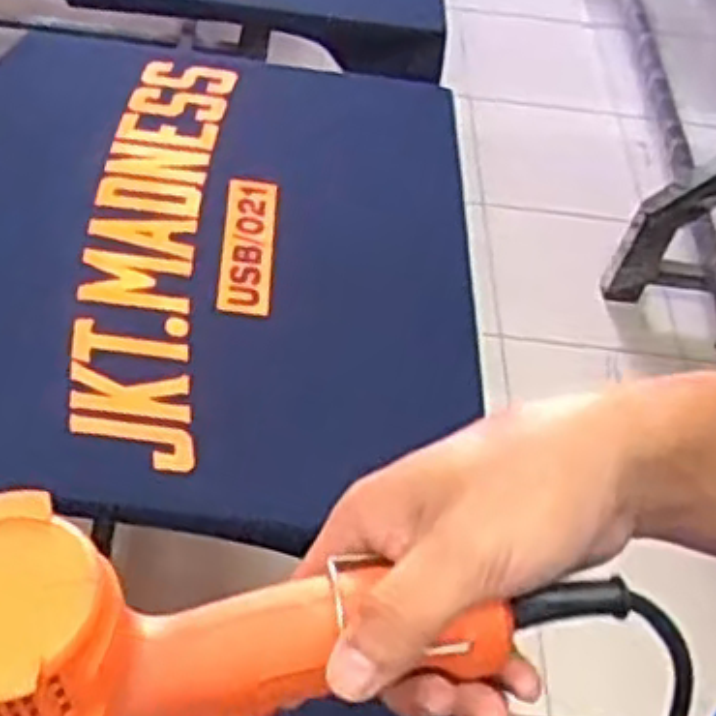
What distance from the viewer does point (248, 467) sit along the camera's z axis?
2.146 ft

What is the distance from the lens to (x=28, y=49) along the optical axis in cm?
82.3

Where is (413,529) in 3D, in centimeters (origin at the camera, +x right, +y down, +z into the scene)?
(1.6, 5.4, 36.2)

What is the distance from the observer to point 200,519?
0.626 metres

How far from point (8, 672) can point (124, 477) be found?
315 mm

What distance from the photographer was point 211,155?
797 mm

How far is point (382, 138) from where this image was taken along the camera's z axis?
2.779 ft

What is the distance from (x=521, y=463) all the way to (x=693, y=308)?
1.791 m

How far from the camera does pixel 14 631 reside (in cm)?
32.2

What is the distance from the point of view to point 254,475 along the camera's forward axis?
0.653 m

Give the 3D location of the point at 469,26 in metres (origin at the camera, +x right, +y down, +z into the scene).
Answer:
(0.255, -0.762, 2.471)

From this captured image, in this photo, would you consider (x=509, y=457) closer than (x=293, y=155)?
Yes

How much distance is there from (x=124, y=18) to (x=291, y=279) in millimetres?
309

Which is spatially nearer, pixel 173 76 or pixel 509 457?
pixel 509 457

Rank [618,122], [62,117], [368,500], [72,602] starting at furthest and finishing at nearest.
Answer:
[618,122], [62,117], [368,500], [72,602]

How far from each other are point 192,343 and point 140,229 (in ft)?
0.324

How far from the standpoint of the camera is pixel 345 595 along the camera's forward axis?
1.188ft

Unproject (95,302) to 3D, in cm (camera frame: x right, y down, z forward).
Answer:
(-17.1, -3.6, 69.5)

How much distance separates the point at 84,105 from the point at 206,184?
122mm

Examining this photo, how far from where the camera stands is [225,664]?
36.4cm

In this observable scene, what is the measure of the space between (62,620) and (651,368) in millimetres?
1797

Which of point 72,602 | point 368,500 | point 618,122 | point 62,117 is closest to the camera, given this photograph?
point 72,602

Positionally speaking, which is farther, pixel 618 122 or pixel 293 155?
pixel 618 122
